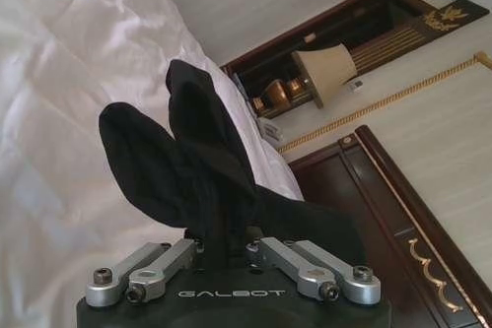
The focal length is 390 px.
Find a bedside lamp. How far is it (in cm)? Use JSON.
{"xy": [327, 69], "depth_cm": 247.3}
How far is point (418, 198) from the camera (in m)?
1.861
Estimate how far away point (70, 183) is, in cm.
38.1
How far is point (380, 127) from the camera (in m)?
2.327
